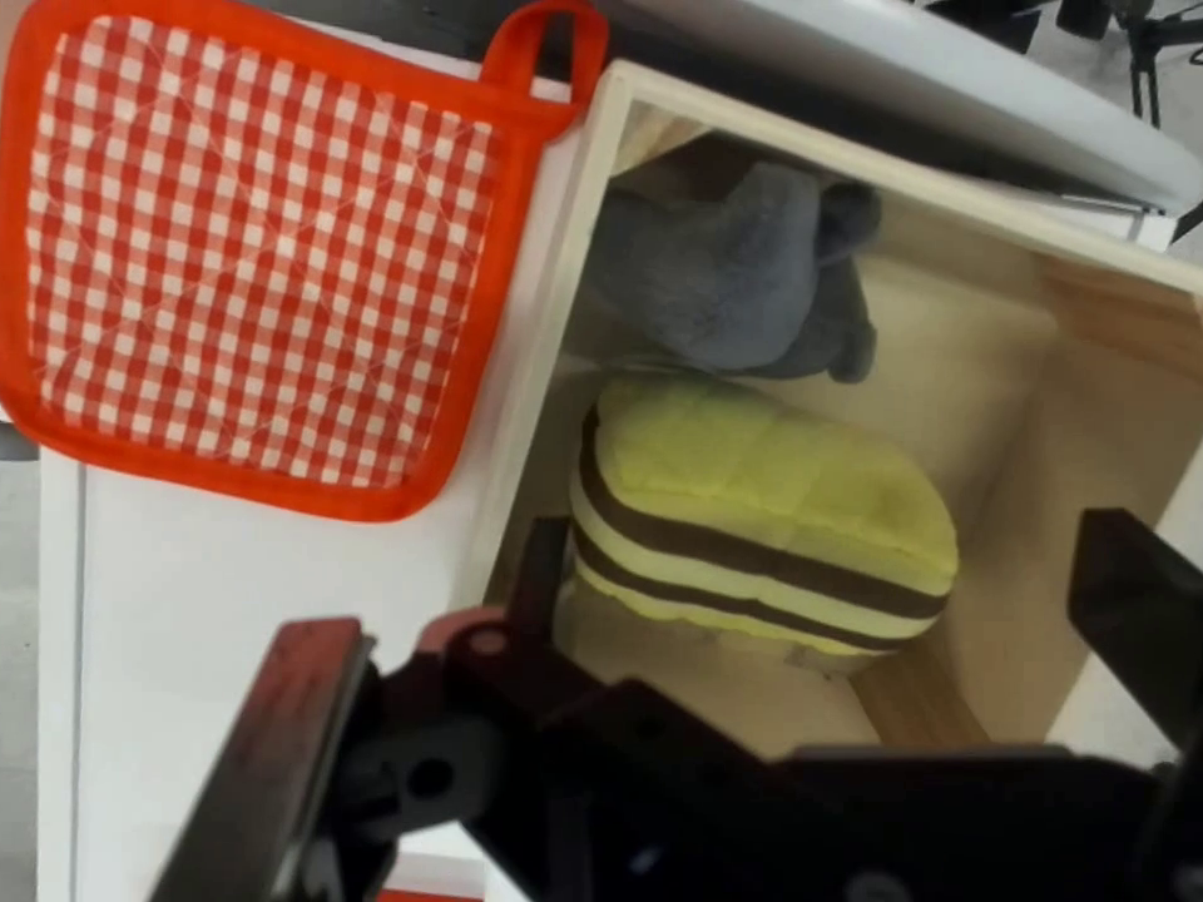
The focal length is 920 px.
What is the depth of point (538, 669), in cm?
10.3
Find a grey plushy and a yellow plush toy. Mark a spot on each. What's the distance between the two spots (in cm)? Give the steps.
Grey plushy: pixel (727, 277), depth ≈ 16.5 cm
Yellow plush toy: pixel (760, 518), depth ≈ 18.1 cm
Offset across the image ≈ 4.5 cm
Depth offset = 18.1 - 16.5 = 1.6 cm
Total distance = √(offset across the image² + depth offset²) = √(4.5² + 1.6²) = 4.8 cm
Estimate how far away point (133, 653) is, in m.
0.238
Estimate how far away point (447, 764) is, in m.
0.100
